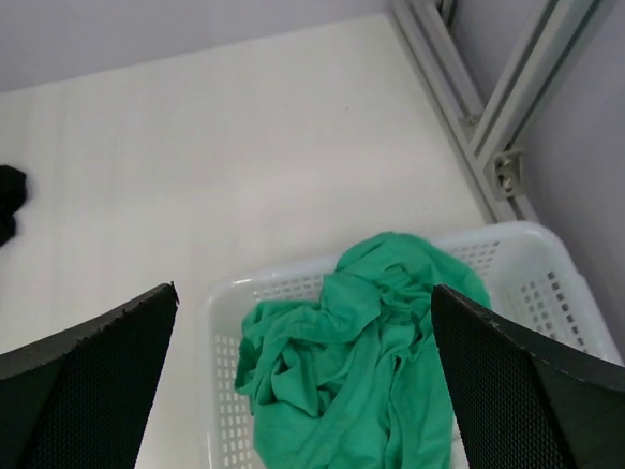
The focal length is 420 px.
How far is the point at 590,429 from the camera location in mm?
66

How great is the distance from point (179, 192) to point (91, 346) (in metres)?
0.496

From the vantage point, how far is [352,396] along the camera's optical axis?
324mm

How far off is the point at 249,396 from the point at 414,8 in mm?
581

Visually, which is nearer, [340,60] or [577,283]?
[577,283]

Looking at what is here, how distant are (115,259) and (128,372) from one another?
0.469 m

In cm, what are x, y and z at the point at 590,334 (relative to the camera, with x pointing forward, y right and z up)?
(36.1, 24.0, -8.6)

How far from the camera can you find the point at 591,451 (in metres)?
0.066

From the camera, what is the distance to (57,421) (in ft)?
0.257

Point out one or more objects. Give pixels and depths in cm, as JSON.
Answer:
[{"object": "green garment", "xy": [375, 357], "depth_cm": 33.8}]

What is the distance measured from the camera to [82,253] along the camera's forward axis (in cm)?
53.7

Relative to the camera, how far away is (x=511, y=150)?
0.461 meters

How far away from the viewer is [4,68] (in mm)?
619

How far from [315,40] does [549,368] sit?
26.09 inches

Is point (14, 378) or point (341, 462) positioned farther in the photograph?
point (341, 462)

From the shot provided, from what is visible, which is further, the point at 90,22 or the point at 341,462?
the point at 90,22

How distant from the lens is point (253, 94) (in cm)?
61.8

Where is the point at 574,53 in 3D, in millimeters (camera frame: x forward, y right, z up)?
(332, 209, 145)
